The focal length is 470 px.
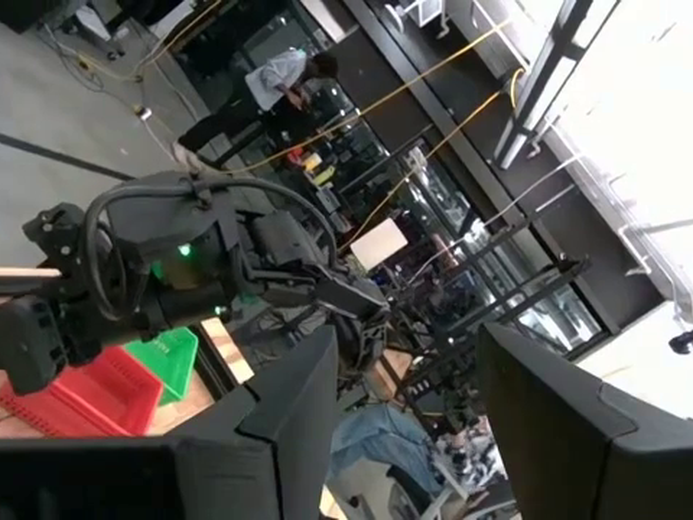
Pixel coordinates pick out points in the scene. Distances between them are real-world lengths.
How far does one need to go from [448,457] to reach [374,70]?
3.491 meters

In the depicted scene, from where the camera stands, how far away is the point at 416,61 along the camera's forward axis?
434.8 centimetres

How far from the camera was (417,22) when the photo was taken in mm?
4307

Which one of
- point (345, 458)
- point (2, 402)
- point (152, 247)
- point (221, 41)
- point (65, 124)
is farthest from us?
point (221, 41)

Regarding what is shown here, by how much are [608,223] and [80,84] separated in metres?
4.649

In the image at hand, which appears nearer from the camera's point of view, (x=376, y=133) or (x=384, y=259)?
(x=384, y=259)

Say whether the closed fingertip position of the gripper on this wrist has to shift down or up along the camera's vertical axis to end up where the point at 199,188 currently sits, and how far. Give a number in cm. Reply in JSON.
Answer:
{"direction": "up", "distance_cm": 6.7}

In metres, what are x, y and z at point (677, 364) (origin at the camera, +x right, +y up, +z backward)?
(3.163, -0.999, -4.297)

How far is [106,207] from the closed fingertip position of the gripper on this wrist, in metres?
0.253

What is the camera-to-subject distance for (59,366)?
289mm

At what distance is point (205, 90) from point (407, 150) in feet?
8.213

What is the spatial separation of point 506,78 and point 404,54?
0.962m

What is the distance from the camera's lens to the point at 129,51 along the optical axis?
4740 millimetres

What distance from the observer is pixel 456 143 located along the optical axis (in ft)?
14.196

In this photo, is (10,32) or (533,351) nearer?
(533,351)

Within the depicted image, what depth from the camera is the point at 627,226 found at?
4.257 meters

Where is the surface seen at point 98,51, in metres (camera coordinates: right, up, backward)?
(-2.262, 1.909, -4.347)

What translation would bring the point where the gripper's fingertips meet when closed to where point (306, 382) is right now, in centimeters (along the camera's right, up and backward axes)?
(-2.1, 0.1, 3.3)

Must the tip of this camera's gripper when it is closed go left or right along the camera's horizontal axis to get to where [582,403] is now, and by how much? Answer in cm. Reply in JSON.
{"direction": "right", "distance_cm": 2.0}

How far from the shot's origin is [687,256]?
396.6 cm

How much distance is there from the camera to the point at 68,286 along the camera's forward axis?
0.321m

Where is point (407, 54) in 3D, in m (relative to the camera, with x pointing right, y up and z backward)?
(0.575, 1.921, -4.355)

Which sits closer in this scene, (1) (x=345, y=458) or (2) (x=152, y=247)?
(2) (x=152, y=247)

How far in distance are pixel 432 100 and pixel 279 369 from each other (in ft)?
15.083

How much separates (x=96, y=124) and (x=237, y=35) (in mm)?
2209

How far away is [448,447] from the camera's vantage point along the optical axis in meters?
2.373

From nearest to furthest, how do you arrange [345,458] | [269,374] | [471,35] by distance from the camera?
1. [269,374]
2. [345,458]
3. [471,35]
